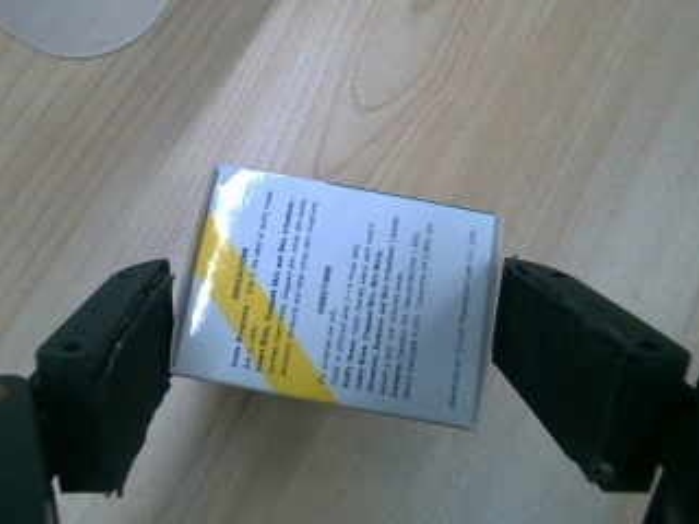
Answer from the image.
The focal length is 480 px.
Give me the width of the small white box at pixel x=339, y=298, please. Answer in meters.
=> 0.037 m
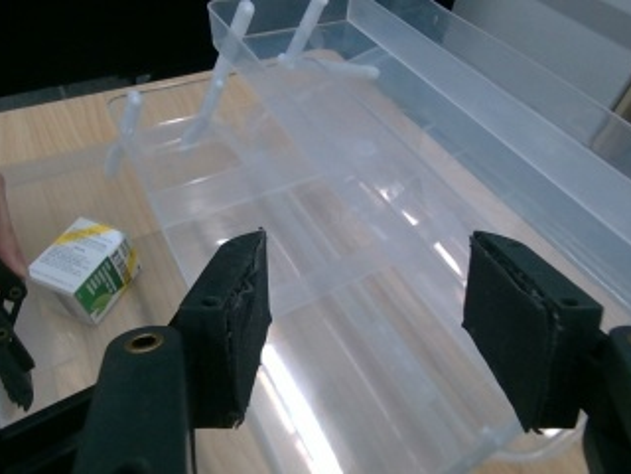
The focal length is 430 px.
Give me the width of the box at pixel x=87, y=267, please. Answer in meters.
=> 0.061 m
